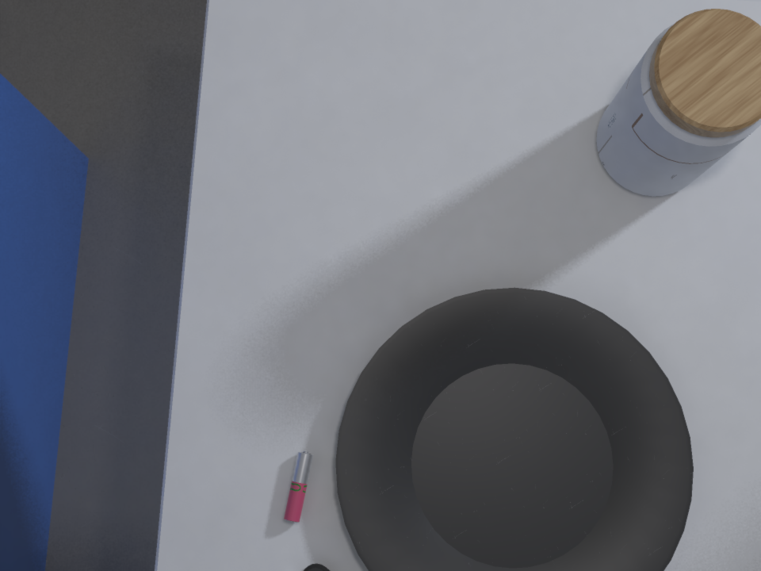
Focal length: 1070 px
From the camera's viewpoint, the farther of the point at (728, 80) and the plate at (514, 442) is the plate at (514, 442).
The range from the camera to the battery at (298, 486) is 0.690 meters.
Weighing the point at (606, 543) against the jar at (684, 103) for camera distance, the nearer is the jar at (684, 103).
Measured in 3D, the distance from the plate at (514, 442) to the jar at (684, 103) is 0.246 meters.
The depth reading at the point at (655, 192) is 0.712 meters.
